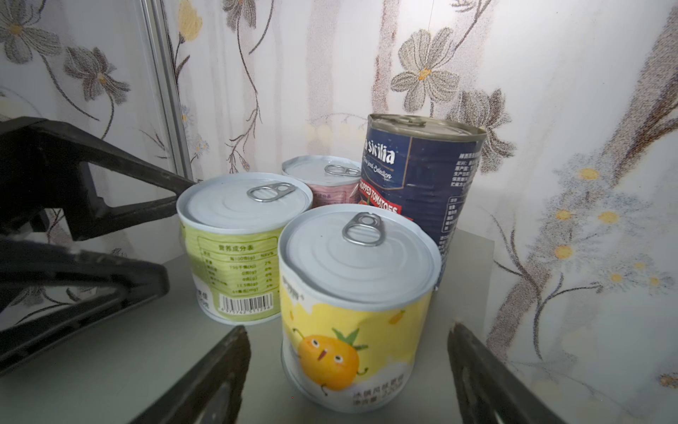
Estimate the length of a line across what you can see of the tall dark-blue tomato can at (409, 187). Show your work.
Real size ≈ 6.4 cm
Edge pixels: (361, 174), (463, 203)
Size in the image = √((463 - 361)² + (203 - 174)²) = 106 px
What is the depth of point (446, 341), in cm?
14.2
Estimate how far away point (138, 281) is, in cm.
9.8
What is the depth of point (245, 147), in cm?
55.3
